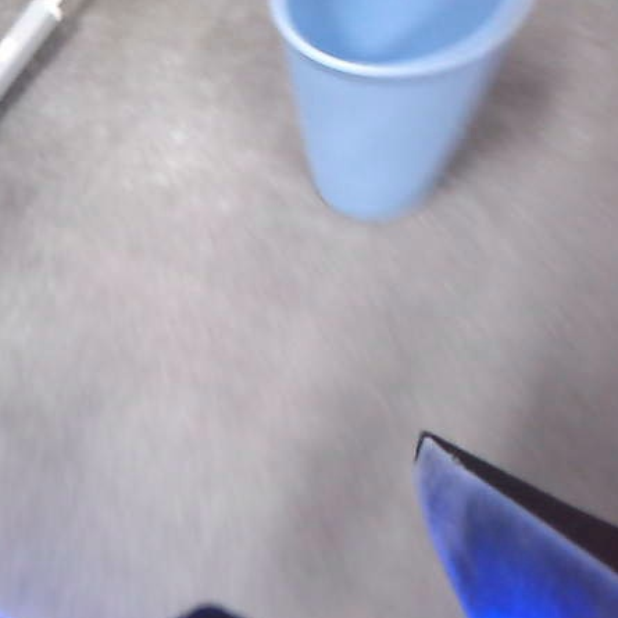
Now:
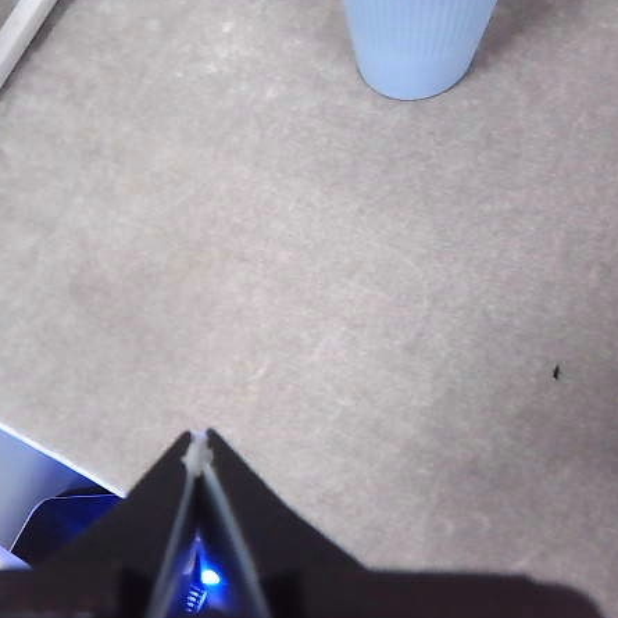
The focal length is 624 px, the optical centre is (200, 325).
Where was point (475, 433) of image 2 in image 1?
hidden
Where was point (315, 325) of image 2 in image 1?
[278, 463]
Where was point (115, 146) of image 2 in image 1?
[57, 257]
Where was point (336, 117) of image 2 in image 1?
[293, 233]
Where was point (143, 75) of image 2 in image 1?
[89, 183]
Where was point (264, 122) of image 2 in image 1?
[217, 237]
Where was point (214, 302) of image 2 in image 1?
[164, 434]
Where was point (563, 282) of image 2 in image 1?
[540, 419]
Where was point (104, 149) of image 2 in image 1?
[45, 260]
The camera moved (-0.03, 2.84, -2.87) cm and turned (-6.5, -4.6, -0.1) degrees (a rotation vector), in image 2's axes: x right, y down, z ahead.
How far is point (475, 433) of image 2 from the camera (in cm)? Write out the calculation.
In image 1: hidden, so can't triangulate
Estimated depth: about 26.4 cm
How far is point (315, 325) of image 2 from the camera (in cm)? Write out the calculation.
In image 1: (278, 463)
Lens distortion: small
With the camera's turn undone = (278, 463) rotated by (6.5, 4.6, 0.1) degrees = (327, 392)
Shift in y = 392 - 325 = 67 px
Pixels from centre = 392 - 325 = 67 px
Depth = (focal length * move down - pixels from centre * move ahead) / shift = (624 * 2.84 - 67 * (-2.87)) / 67 = (1772.16 - (-192.29)) / 67 = 1964.45 / 67 = 29.3 cm
